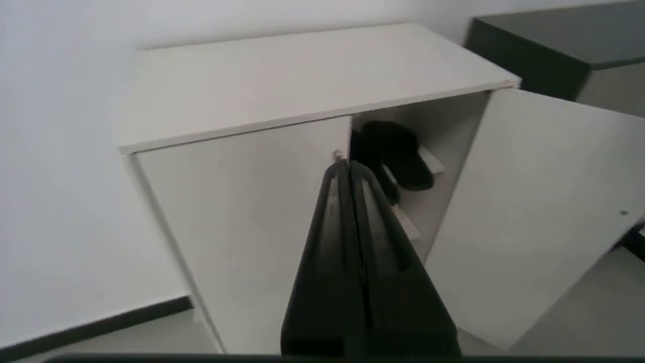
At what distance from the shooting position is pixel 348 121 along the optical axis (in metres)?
0.419

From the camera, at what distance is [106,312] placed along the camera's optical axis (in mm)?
935

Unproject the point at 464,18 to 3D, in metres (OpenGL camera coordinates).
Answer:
(0.305, 0.357, -0.701)

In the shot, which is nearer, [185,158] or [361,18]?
[185,158]

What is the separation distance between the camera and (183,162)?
0.373 meters

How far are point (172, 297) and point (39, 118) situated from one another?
613 millimetres

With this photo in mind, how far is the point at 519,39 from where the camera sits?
623mm

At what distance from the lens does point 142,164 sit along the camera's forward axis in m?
0.356

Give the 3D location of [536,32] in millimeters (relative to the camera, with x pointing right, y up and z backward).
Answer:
(420, 299, -640)

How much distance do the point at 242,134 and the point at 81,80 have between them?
37.5 centimetres

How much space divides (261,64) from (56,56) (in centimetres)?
32.8

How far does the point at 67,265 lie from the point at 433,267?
2.865 feet

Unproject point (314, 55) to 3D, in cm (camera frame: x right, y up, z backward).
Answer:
(-1.0, 20.9, -53.0)

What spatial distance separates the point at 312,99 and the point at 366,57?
15.9 centimetres

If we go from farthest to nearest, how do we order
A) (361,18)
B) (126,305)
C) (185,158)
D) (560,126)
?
(126,305)
(361,18)
(560,126)
(185,158)

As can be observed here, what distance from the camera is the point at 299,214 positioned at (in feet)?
1.630

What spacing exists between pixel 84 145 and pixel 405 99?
58.8cm

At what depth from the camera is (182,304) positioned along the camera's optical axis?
99.6cm

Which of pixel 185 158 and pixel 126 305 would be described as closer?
pixel 185 158

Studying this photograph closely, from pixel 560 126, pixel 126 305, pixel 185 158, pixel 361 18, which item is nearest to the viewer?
pixel 185 158

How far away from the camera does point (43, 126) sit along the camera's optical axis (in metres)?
0.578

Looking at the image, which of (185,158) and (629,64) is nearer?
(185,158)

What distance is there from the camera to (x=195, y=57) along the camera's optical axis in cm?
52.7
